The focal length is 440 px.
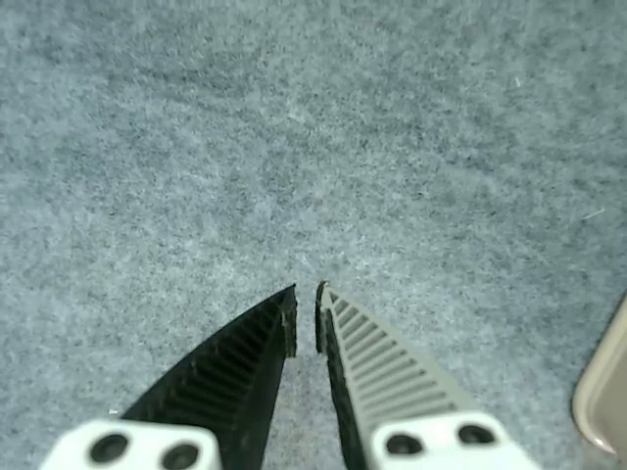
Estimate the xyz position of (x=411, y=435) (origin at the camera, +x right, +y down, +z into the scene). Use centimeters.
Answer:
(1.6, 3.2, 7.2)

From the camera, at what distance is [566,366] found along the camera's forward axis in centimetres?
14.7

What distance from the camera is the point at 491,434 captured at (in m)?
0.072

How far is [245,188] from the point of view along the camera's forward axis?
14.2 centimetres

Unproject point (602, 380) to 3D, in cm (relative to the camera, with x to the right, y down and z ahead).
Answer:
(9.3, 4.6, 14.2)

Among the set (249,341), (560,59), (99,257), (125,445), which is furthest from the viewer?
(99,257)

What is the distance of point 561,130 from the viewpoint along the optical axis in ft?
0.435

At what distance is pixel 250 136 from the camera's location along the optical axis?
139 millimetres

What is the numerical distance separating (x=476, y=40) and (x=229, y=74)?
0.242ft

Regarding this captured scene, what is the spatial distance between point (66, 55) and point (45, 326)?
92 mm

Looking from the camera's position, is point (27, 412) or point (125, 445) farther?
point (27, 412)

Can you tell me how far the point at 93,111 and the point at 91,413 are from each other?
0.352 feet

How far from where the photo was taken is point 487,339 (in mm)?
147

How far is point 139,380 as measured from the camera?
15.8 cm

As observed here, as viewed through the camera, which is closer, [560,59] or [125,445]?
[125,445]

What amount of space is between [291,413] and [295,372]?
15 mm

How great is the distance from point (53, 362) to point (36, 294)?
0.026m

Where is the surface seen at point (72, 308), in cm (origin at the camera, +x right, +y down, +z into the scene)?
(-8.3, 2.6, 15.5)

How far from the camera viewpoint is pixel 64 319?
0.156 meters

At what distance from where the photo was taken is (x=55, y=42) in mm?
138

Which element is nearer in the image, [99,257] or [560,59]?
[560,59]

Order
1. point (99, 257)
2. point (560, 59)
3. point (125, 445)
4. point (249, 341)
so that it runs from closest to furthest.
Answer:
point (125, 445)
point (249, 341)
point (560, 59)
point (99, 257)

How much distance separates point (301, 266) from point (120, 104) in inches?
3.04
